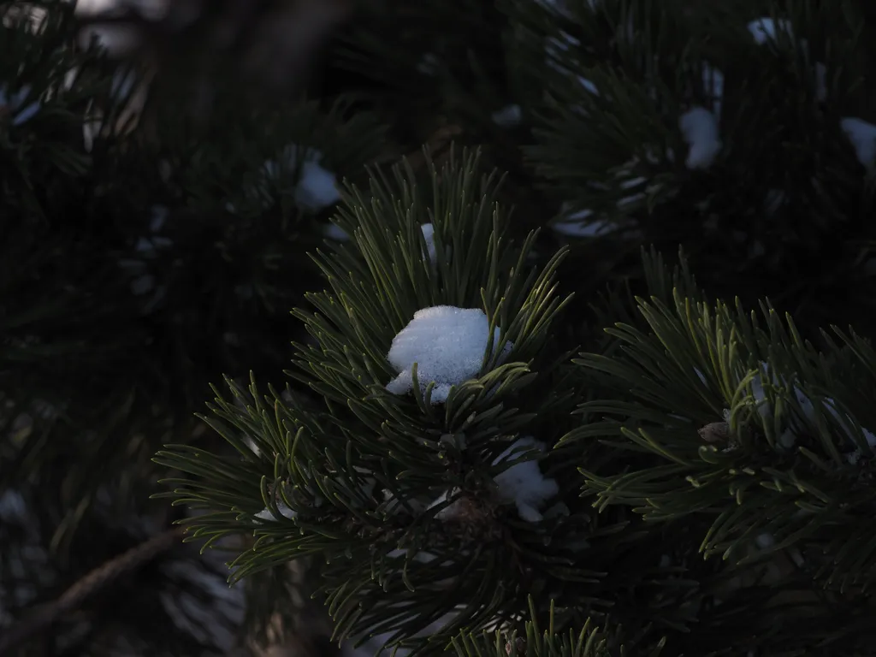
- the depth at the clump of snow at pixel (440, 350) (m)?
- ~0.470 meters.
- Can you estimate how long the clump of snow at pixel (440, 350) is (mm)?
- ~40 millimeters.
